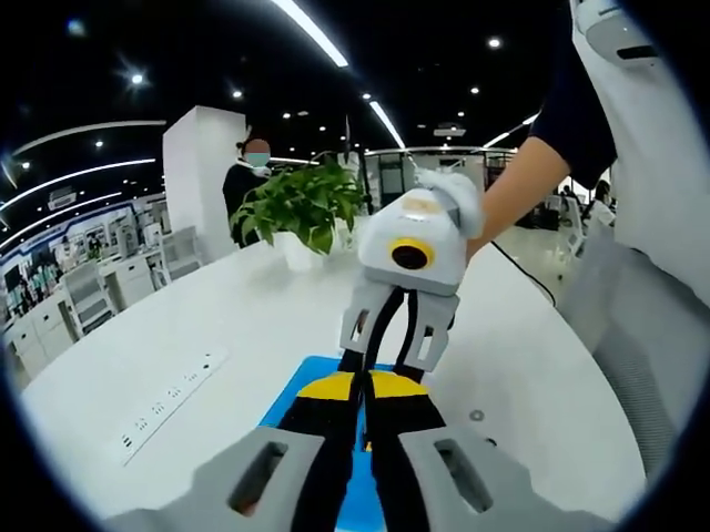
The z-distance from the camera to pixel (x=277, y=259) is 34 in.
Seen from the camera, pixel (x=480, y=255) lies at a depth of 27 in.
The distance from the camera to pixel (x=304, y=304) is 19 in.
